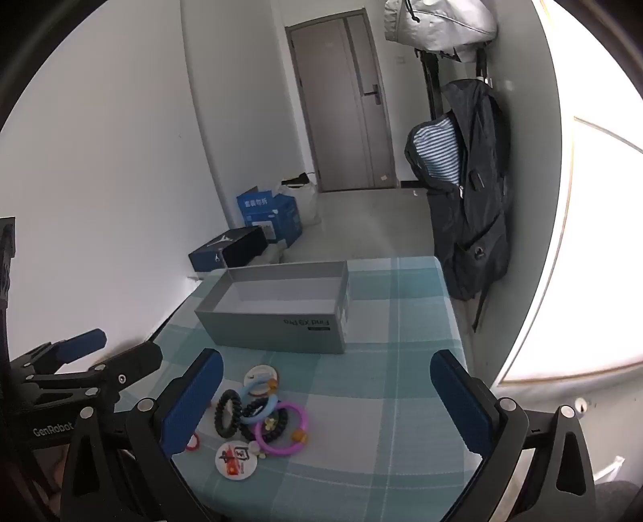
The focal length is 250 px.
**Which is closer: the spot at pixel (353, 247), the spot at pixel (444, 272)?**
The spot at pixel (444, 272)

**What's the range from the camera to the spot at pixel (398, 115)?**
~1.90 meters

**Roughly how far is the spot at pixel (384, 234) from the spot at pixel (353, 247) in the actual scene?**
~0.23 meters

**Give me the depth of the spot at pixel (347, 384).**
~0.23 meters

**Is the spot at pixel (287, 68) at a shallower depth than the spot at pixel (431, 348)? Return a boolean.**
False

**Guess how far the spot at pixel (384, 234) is from the lens.**
~1.47 meters

**Taking depth into account, what's the distance between the spot at pixel (398, 115) and the spot at pixel (347, 384)?**
~2.42 meters

